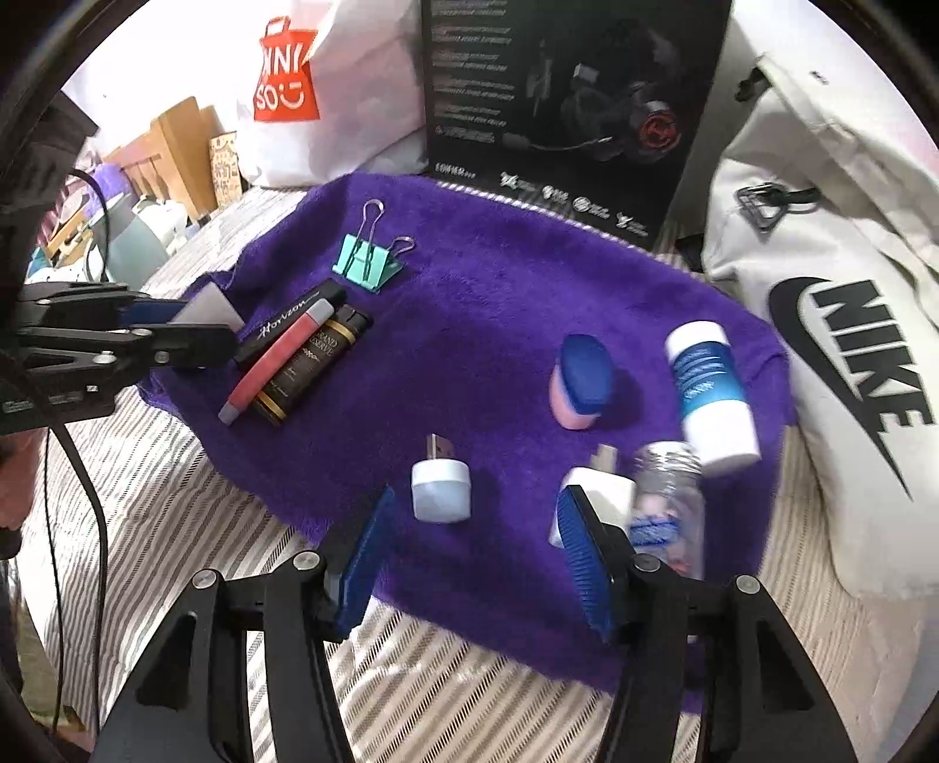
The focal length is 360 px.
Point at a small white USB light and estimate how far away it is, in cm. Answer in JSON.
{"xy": [440, 490], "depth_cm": 13.3}
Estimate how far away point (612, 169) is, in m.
0.205
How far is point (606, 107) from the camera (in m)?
0.167
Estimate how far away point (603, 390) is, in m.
0.140
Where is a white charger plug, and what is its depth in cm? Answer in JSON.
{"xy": [598, 486], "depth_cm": 12.8}
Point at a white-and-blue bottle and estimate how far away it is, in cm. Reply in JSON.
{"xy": [710, 393], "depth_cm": 14.2}
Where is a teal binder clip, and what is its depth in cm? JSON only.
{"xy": [367, 261], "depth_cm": 20.3}
